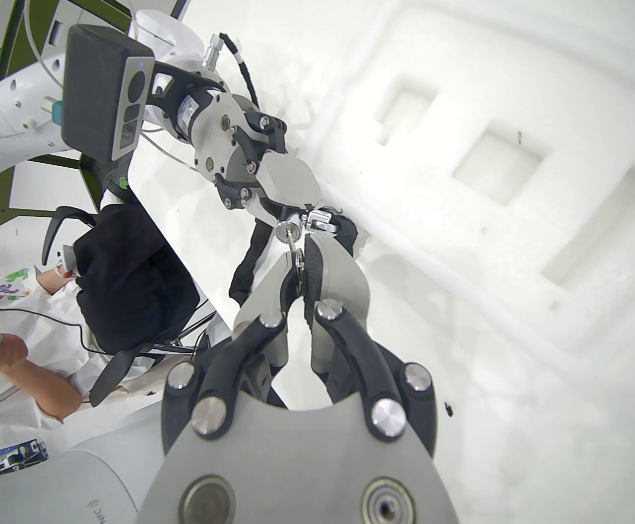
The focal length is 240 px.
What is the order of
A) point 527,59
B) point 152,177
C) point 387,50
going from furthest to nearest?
point 152,177 → point 387,50 → point 527,59

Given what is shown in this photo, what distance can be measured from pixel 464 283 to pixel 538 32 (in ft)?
0.644

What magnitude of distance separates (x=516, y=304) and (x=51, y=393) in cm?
98.0

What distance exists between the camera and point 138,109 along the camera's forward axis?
14.0 centimetres

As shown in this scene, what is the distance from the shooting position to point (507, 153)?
0.170 metres

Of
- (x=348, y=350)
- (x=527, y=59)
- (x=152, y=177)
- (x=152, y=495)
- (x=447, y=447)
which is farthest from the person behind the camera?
(x=152, y=177)

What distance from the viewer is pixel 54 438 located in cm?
133.2

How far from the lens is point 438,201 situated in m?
0.195

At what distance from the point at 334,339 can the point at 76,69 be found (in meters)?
0.179

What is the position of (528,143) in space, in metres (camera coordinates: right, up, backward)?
(0.165, 0.084, -0.162)

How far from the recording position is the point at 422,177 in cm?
19.9

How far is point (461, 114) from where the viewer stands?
18.2 centimetres

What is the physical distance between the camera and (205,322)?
2.726 ft

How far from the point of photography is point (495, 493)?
0.697 feet

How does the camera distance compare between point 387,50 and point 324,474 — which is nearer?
point 324,474

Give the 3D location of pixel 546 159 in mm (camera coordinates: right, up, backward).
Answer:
(174, 70, -156)

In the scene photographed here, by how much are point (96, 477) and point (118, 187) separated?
607 millimetres

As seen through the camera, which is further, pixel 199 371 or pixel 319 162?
pixel 319 162

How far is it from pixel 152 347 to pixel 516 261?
2.440ft

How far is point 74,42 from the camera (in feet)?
0.332

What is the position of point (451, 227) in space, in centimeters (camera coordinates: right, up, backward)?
(11.9, 2.4, -19.1)

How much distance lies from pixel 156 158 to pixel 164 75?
327 mm

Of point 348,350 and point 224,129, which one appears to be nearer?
point 348,350
